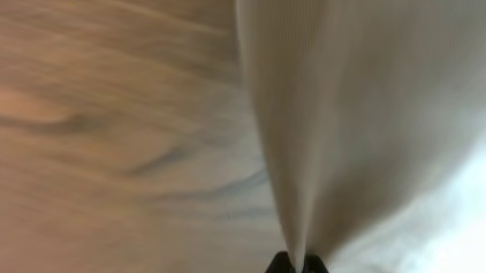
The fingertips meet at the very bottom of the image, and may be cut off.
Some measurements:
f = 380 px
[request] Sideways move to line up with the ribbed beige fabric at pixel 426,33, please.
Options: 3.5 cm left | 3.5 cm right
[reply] 3.5 cm right
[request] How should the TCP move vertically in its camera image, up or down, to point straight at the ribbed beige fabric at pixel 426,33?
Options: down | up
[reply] up
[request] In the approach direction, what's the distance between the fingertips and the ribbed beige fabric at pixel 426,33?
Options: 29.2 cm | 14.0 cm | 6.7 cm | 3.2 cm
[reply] 3.2 cm
